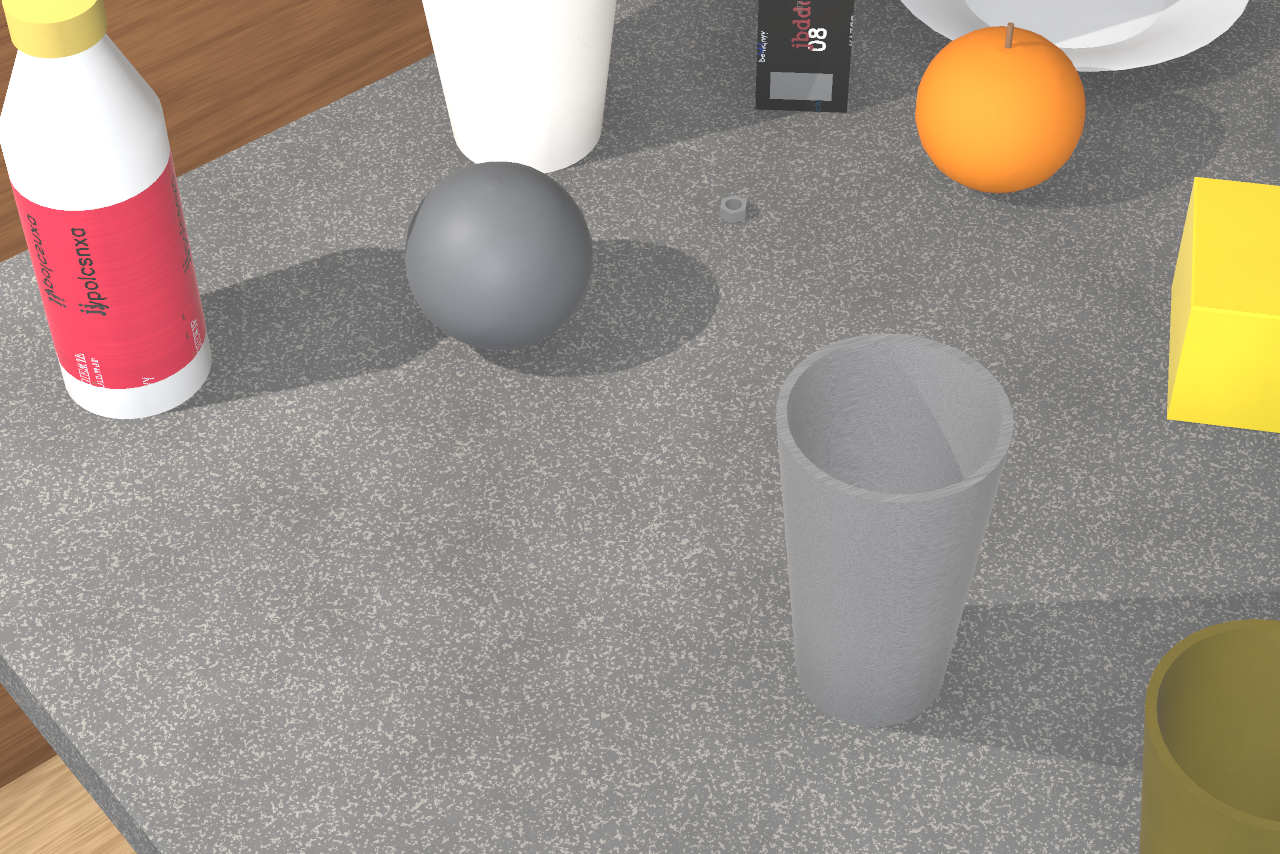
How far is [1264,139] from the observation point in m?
0.910

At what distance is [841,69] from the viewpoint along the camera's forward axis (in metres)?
0.908

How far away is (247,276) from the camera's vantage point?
0.859 metres

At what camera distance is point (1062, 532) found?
76.6 cm

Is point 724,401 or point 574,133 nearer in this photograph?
point 724,401

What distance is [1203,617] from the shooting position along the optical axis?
29.14 inches

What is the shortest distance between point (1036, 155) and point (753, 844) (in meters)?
0.305

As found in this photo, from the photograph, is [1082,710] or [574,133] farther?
[574,133]

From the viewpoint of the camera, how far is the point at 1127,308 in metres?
0.842

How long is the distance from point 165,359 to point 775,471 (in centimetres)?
21.4

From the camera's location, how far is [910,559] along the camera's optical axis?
64.3 centimetres

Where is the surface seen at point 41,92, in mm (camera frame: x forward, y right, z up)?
(718, -187, 105)

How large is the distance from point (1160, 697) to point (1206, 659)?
0.86 inches

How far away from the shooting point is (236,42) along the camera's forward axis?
1274 mm

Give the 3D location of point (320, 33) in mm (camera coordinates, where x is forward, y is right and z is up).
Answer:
(1312, -182, 225)

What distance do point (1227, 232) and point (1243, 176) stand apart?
11.4 cm

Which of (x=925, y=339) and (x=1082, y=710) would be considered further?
(x=1082, y=710)

